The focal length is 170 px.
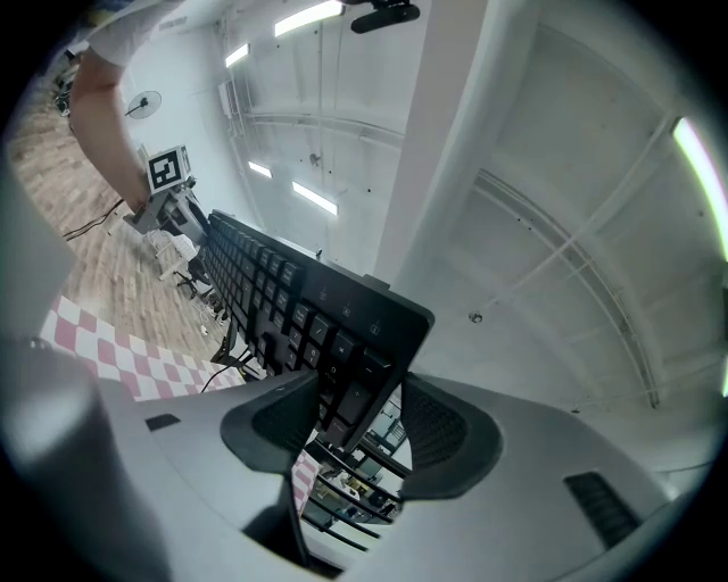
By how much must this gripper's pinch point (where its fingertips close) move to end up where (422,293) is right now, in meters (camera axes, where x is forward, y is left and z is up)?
(3.405, -1.305, -0.037)

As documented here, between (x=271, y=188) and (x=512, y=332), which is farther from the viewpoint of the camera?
(x=271, y=188)

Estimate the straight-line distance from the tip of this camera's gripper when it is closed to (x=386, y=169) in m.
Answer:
3.137

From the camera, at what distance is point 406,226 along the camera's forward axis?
3.748 feet

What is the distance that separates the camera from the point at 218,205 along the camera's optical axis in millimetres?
4291

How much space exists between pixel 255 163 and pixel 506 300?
625.8 centimetres

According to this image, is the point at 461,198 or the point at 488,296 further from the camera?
the point at 488,296

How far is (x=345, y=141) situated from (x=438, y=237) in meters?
2.342

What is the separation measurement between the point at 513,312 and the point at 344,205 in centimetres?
395.8

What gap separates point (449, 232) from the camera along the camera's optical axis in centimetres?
231.3

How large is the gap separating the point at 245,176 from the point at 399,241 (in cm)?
627.4

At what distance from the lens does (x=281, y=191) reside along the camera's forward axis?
4.840m

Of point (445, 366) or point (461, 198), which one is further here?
point (445, 366)

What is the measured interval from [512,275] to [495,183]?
53.06 inches

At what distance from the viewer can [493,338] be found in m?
2.886

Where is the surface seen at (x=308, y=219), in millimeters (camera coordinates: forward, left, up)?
(5040, 1636, 2183)

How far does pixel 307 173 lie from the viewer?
145.02 inches

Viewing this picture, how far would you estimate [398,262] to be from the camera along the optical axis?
1480 millimetres

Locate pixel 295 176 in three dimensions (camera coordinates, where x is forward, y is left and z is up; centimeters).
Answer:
(402.6, 179.5, 308.0)

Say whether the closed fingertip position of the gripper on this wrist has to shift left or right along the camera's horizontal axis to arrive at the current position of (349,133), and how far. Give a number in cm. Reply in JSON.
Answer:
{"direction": "left", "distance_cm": 16.8}

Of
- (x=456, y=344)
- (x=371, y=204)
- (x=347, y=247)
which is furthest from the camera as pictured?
(x=347, y=247)

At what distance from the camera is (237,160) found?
3934mm

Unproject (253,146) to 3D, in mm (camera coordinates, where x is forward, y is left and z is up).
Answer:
(3827, 3315, 4415)

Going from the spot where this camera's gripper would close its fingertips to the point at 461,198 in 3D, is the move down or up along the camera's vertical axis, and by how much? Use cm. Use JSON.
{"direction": "up", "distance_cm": 121.1}

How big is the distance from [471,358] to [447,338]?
2.793 feet

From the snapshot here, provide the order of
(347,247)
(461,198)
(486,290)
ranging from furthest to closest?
(347,247)
(486,290)
(461,198)

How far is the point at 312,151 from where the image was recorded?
10.209 ft
